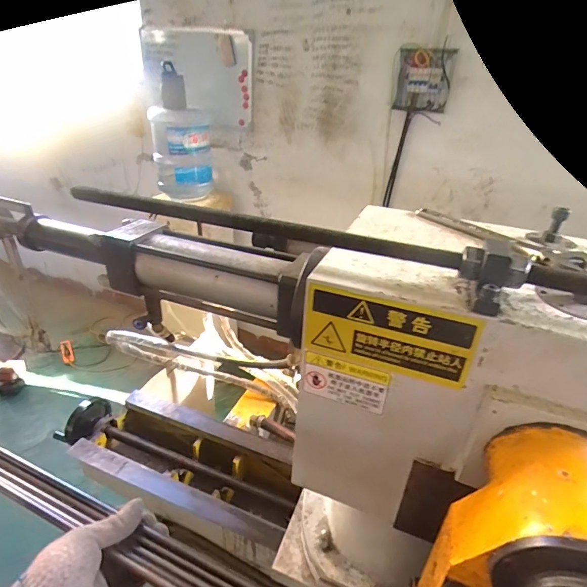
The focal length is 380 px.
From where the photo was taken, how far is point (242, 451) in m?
1.065

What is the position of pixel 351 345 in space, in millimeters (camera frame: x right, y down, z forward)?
(73, 65, 478)

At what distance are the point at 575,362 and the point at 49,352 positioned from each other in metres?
2.305

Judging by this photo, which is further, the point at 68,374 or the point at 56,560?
the point at 68,374

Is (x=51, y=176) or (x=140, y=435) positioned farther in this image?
(x=51, y=176)

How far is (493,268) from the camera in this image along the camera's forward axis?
15.88 inches

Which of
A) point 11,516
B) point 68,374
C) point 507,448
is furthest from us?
point 68,374

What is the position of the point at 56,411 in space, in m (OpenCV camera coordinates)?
(-1.053, 0.526, 1.704)

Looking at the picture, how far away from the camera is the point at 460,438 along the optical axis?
0.480 metres

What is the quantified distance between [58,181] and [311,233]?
6.771ft

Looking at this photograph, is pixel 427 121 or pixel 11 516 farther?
pixel 11 516

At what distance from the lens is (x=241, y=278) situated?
22.36 inches

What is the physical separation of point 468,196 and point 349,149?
498 mm

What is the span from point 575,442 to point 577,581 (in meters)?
0.120

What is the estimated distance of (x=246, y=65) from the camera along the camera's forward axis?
1.437 meters

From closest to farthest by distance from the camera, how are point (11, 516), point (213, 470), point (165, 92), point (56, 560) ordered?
point (56, 560) < point (213, 470) < point (165, 92) < point (11, 516)

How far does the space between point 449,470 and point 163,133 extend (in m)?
1.335

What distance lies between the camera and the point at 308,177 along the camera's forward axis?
5.655ft

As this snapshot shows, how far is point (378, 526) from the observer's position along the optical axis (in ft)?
2.288

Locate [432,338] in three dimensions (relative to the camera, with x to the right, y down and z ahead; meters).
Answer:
(0.158, 0.051, 0.433)

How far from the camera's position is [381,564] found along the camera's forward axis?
2.337 feet

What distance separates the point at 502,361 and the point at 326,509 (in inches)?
23.34

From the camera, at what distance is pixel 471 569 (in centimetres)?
36.5
